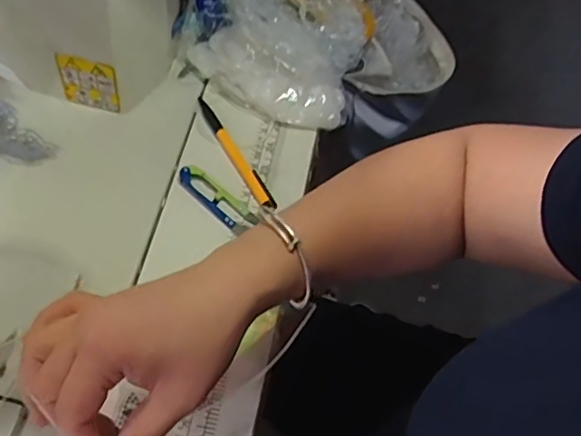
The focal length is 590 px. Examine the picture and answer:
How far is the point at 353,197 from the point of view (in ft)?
1.195

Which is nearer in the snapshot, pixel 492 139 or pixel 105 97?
pixel 492 139

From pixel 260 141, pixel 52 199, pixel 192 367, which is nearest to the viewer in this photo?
pixel 192 367

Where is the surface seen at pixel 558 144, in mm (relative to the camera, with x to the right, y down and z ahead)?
(158, -43, 345)

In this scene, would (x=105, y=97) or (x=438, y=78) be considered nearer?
(x=105, y=97)

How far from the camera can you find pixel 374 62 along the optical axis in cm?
58.5

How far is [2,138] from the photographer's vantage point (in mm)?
486

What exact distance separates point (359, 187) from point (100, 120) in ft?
0.885

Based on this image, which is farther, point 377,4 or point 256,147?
point 377,4

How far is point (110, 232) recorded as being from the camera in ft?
1.579

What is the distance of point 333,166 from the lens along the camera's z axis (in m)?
0.657

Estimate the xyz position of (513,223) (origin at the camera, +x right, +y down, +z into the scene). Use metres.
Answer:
(0.133, 0.004, 0.350)

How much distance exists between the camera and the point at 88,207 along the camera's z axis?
19.09 inches

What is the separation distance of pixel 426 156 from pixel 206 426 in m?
0.232

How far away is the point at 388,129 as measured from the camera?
66.1cm

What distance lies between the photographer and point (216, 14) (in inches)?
22.39

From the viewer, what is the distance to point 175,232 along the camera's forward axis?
479mm

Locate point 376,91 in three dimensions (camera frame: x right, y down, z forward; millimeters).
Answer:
(88, -129, 597)

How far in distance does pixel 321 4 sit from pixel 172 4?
147 millimetres

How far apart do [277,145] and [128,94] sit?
0.455 ft

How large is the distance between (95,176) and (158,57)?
12.3 centimetres

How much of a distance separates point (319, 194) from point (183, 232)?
6.04 inches

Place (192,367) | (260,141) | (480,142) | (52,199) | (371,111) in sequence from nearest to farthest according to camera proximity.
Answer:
1. (192,367)
2. (480,142)
3. (52,199)
4. (260,141)
5. (371,111)
